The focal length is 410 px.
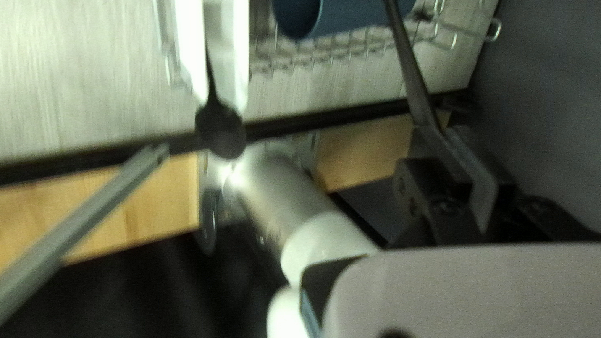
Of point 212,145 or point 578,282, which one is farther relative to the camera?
point 212,145

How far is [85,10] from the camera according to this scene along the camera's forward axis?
1.226ft

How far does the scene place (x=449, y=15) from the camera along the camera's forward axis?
616mm

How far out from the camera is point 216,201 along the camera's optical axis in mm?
567

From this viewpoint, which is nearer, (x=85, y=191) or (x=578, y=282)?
(x=578, y=282)

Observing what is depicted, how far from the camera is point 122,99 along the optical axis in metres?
0.44

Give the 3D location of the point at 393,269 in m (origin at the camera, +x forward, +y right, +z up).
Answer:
(0.082, 0.018, -0.020)

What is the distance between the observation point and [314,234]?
45.5 centimetres

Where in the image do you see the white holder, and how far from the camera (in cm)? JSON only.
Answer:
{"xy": [222, 20], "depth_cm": 37.4}

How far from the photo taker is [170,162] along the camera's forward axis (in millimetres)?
511

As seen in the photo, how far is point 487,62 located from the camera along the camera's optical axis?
725 millimetres

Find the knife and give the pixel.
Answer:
[405, 65]

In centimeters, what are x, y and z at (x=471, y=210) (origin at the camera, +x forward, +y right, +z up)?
(12.8, 5.1, -1.2)

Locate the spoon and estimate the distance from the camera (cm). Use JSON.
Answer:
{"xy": [220, 130], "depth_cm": 32.9}

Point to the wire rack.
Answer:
[312, 54]

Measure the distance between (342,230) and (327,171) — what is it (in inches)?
8.91

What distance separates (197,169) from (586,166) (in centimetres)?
56.3

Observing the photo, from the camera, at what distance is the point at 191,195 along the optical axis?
558 millimetres

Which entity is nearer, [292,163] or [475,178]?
[475,178]

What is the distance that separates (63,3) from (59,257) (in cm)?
22.8

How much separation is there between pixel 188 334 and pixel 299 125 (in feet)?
1.48
